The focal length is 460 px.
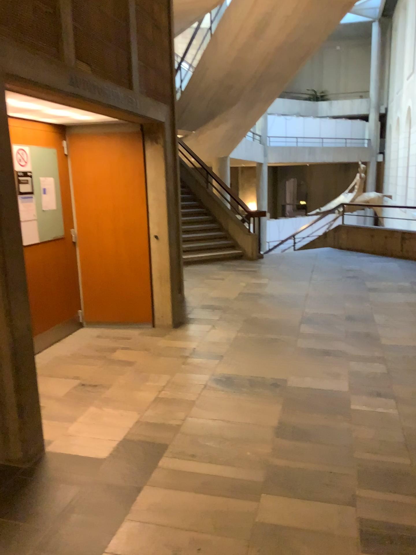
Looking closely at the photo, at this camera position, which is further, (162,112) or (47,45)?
(162,112)

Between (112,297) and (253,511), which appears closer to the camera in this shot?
(253,511)

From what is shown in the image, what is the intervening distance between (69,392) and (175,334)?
56.9 inches

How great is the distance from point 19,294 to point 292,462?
1.75 metres

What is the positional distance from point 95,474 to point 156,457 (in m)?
0.34

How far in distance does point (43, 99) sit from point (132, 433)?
2236 mm

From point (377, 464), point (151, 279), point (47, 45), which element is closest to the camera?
point (377, 464)

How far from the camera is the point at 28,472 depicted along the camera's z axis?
247 cm

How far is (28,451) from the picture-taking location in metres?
2.58

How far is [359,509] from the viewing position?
2150mm

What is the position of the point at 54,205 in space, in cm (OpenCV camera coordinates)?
(-149, -64, 449)

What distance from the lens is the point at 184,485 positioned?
7.69 ft

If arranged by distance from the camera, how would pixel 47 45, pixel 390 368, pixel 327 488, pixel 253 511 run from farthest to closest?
pixel 390 368, pixel 47 45, pixel 327 488, pixel 253 511

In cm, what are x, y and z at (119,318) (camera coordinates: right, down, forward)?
(-94, 51, 495)

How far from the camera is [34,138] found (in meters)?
4.18

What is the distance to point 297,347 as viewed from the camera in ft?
13.7

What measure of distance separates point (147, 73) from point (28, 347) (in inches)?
133

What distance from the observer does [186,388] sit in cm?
344

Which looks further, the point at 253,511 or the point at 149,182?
the point at 149,182

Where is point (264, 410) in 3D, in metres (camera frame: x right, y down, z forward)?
(0.38, 0.93, 3.09)

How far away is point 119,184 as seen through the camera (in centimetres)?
464

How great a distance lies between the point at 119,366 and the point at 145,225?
5.02ft

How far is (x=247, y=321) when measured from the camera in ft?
16.1
